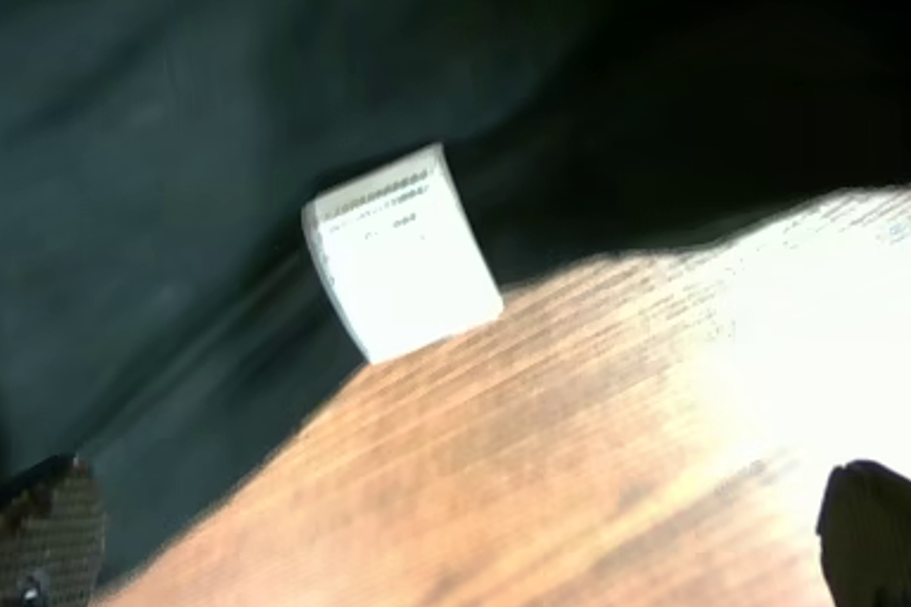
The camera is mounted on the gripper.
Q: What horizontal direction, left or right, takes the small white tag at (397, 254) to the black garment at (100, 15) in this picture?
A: left
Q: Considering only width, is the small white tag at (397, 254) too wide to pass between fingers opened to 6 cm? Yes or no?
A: no
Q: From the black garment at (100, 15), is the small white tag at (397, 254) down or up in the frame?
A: down
